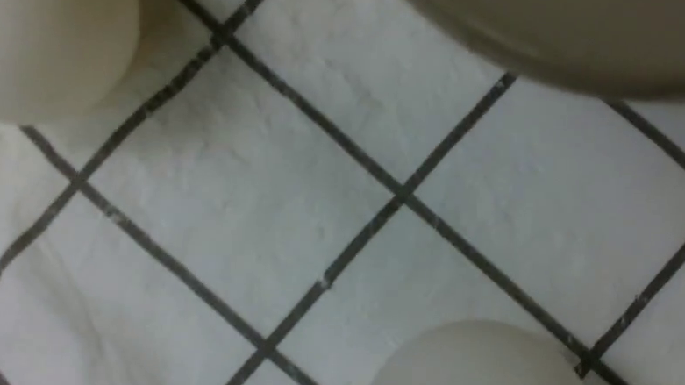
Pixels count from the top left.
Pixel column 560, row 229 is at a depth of 15.1 cm.
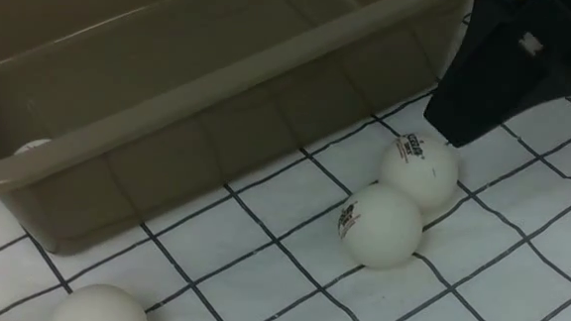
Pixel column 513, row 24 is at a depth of 30.1 cm.
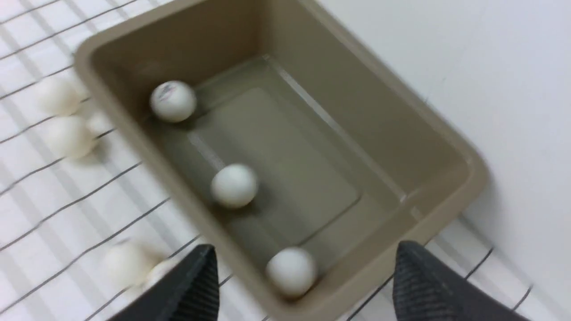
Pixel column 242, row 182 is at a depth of 36.3 cm.
